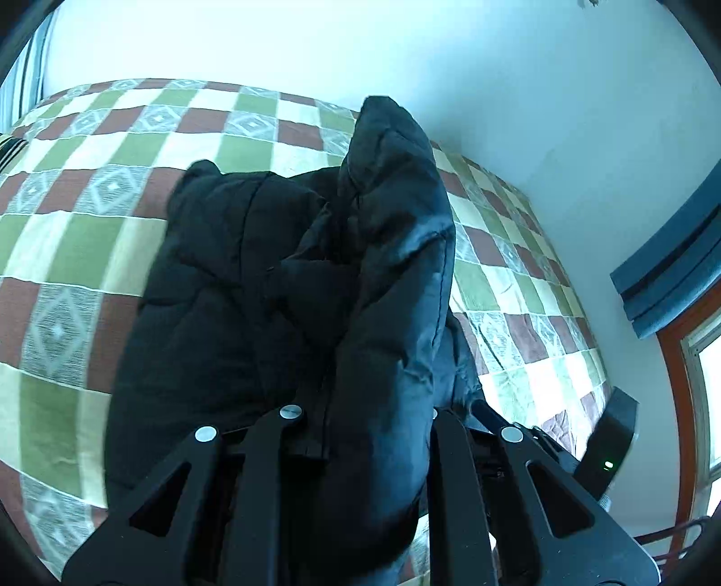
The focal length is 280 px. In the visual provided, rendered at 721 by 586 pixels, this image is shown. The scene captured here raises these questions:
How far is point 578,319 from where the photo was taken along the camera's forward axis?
2.080 feet

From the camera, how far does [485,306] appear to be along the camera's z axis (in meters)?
0.45

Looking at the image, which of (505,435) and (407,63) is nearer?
(505,435)

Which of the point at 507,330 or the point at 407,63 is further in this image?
the point at 407,63

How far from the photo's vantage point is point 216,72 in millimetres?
473

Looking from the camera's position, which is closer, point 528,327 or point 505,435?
point 505,435

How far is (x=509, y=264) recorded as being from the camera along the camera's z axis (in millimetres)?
569

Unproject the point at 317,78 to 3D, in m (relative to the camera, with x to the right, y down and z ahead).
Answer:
(-0.113, -0.554, 0.562)

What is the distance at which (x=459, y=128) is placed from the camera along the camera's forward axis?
74.4cm

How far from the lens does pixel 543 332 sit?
1.620 ft

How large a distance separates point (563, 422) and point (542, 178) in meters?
0.96

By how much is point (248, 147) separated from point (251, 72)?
0.34 m

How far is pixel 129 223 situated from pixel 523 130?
112.0 centimetres

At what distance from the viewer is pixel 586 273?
729 mm

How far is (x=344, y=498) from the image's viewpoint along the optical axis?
6.0cm

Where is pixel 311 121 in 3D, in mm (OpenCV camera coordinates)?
(-107, -374, 525)

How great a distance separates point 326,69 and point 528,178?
89.3cm
